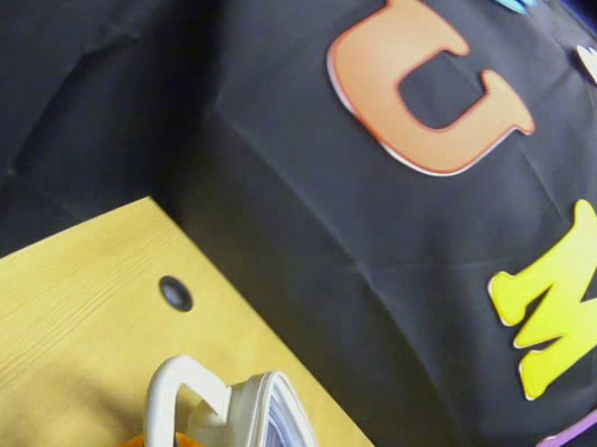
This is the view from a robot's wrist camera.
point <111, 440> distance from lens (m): 0.172
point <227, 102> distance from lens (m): 0.440
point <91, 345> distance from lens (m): 0.220
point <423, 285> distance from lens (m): 0.482
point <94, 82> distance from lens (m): 0.418
